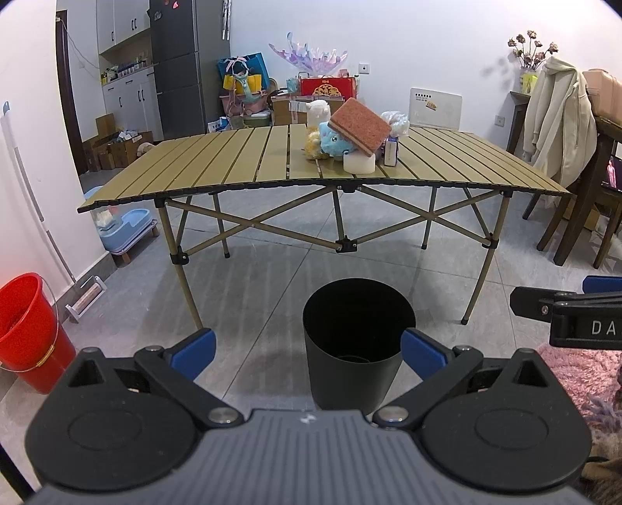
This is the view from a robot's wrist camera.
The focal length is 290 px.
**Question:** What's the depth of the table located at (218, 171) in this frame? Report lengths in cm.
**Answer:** 56.9

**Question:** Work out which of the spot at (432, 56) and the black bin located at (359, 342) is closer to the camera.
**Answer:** black bin located at (359, 342)

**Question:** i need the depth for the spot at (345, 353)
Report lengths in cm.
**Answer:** 77.6

